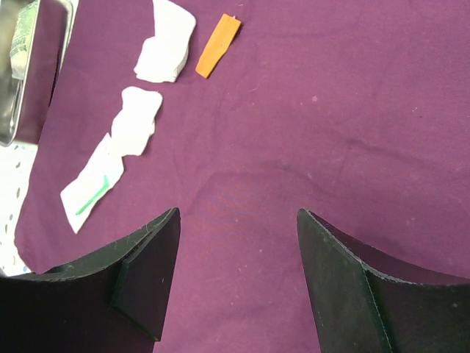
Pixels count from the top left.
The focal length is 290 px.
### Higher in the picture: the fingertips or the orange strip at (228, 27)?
the orange strip at (228, 27)

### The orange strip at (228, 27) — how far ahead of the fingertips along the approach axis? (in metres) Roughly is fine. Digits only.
0.19

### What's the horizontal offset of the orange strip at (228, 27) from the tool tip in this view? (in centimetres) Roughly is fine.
left: 1

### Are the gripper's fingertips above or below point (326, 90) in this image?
below

